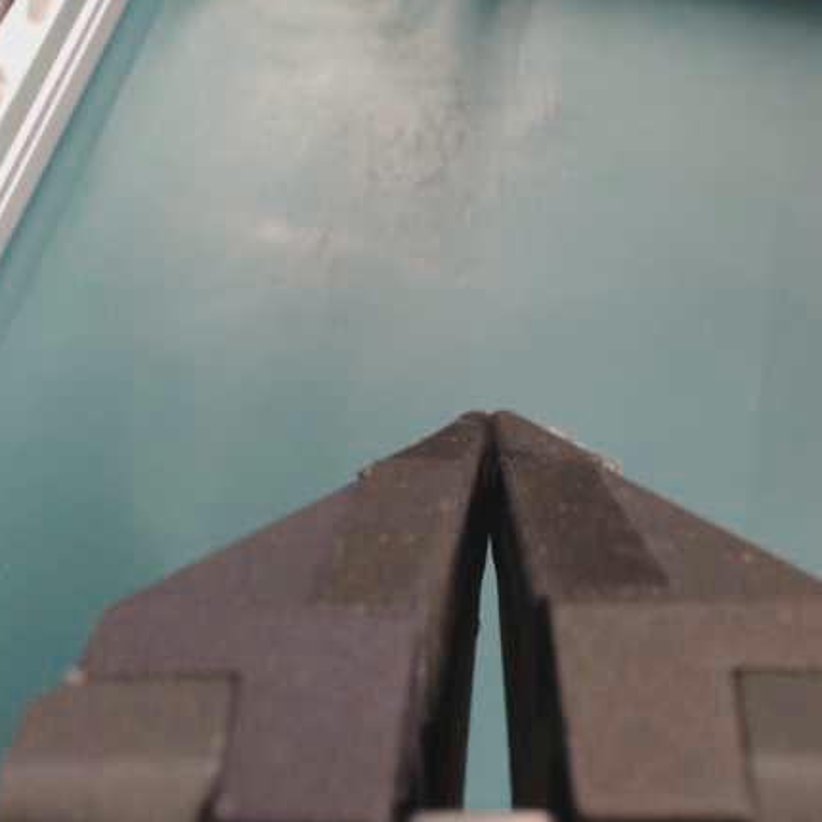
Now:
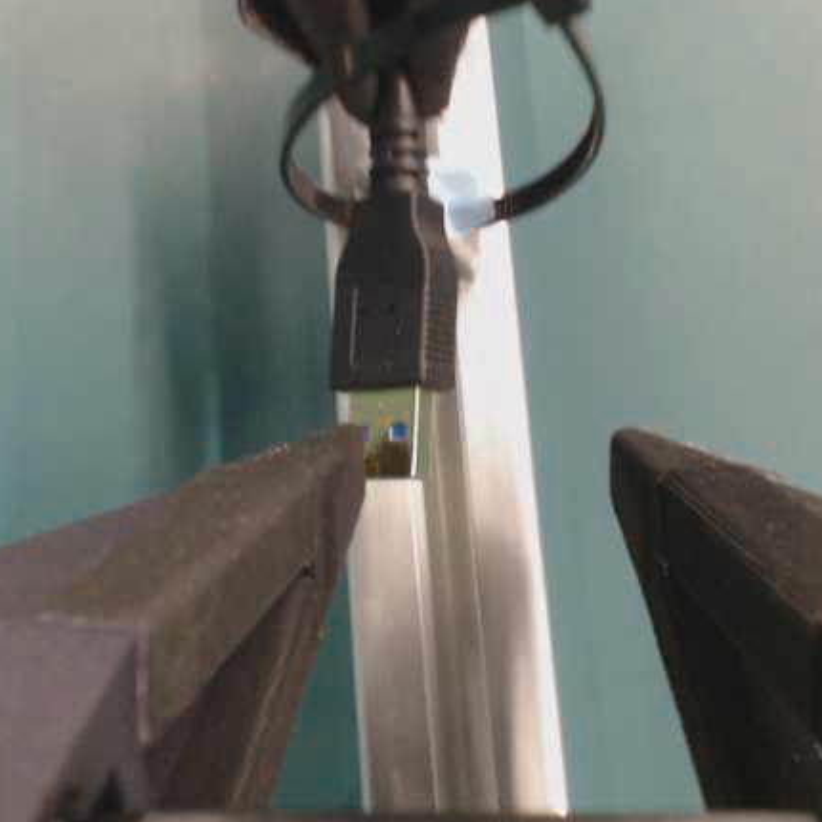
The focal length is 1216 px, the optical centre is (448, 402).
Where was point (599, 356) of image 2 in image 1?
out of view
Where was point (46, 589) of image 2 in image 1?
on the gripper
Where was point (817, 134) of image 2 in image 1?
out of view
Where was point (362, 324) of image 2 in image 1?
out of view
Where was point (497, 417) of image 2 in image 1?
out of view
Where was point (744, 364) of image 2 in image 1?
out of view
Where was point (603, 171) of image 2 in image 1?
out of view
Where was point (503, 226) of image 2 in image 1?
out of view
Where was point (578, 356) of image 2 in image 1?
out of view
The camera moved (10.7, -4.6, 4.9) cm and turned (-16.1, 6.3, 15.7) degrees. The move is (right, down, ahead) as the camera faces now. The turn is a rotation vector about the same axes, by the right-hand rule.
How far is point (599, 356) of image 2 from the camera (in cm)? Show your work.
Same point in image 1: out of view, so can't triangulate
Depth by eye ≈ 22.2 cm
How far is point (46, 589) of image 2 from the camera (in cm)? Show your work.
Same point in image 1: it moves with the camera, so can't triangulate
Depth by eye ≈ 8.4 cm
